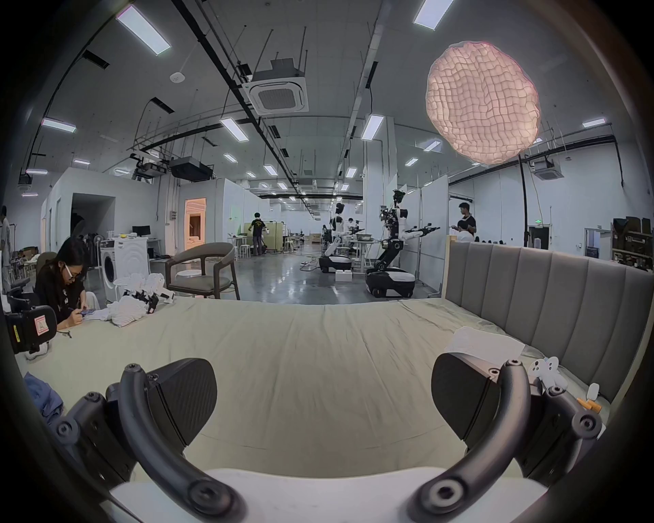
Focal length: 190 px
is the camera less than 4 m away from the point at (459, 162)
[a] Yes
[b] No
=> [b] No
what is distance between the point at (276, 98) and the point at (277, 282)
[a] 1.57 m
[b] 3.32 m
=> [b] 3.32 m
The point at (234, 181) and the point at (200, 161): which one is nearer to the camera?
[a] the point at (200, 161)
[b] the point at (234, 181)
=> [a] the point at (200, 161)
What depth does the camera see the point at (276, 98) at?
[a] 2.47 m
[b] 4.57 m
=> [a] 2.47 m
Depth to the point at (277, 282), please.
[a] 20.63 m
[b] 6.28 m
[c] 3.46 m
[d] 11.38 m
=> [c] 3.46 m
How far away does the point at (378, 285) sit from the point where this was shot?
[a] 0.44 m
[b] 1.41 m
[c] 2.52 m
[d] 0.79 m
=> [c] 2.52 m
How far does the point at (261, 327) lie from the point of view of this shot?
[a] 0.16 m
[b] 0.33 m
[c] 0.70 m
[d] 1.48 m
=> [c] 0.70 m
